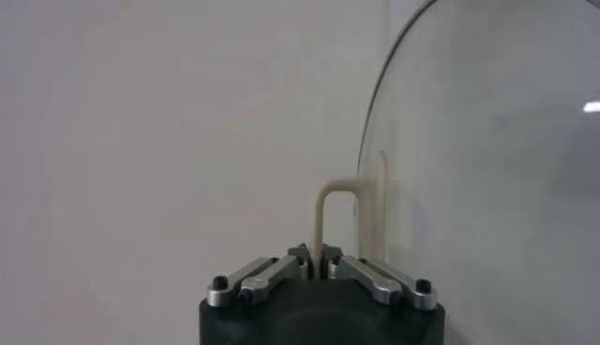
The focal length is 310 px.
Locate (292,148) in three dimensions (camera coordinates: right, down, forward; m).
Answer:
(-0.017, -0.044, 0.544)

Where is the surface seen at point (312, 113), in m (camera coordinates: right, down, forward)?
(0.019, -0.104, 0.537)

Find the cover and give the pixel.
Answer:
(487, 170)

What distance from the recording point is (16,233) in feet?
1.79

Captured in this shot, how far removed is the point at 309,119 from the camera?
0.54 m

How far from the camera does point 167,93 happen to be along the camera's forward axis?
520mm

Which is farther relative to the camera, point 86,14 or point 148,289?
point 148,289

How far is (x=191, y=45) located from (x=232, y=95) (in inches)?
4.07

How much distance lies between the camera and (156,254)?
1.840ft

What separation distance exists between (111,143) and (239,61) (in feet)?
0.86

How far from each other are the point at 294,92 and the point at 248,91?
0.08 meters

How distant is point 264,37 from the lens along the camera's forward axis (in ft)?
1.69

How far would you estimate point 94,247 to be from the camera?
55.4cm

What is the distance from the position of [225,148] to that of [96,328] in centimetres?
42.4

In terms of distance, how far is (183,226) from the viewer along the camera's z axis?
0.56 m

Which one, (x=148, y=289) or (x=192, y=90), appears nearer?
(x=192, y=90)

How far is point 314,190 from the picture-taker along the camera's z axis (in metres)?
0.56
